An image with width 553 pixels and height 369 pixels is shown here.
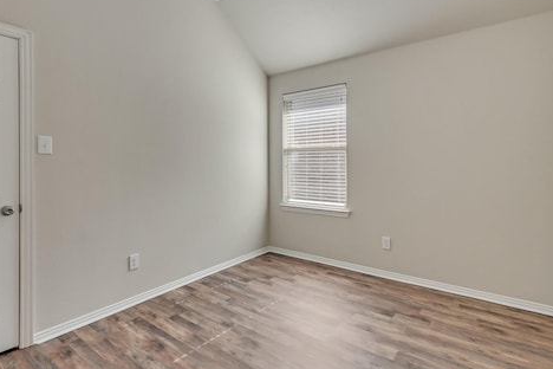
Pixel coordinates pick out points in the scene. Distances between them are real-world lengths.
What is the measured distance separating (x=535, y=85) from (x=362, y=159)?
148 cm

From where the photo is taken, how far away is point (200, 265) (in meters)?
3.22

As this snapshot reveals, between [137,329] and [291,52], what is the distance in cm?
302

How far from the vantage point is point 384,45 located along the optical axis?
307 cm

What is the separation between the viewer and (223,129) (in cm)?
336

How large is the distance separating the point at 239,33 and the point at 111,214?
7.72 ft

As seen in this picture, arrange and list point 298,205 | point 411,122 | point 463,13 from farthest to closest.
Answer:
point 298,205
point 411,122
point 463,13

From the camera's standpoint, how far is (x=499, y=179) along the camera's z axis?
2.69 m

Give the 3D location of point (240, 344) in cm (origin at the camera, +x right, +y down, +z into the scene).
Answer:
(-24, 101, 210)

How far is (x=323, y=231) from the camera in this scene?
3699 millimetres

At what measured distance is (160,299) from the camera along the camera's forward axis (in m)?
2.72

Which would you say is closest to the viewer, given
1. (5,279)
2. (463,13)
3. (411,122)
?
(5,279)

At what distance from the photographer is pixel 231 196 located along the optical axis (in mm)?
3535

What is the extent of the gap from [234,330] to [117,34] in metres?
2.38

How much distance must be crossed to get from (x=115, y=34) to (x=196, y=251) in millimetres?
2073

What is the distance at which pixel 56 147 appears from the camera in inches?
80.3

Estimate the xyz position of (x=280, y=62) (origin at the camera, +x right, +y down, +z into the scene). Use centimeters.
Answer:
(4, -147, 366)

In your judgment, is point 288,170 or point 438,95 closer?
point 438,95

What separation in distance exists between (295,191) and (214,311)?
1.85 metres

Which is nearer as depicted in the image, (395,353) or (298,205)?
(395,353)

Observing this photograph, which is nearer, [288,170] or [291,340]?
[291,340]

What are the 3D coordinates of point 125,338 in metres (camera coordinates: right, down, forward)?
(-1.01, 1.01, 2.12)

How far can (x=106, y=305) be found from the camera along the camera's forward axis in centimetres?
244
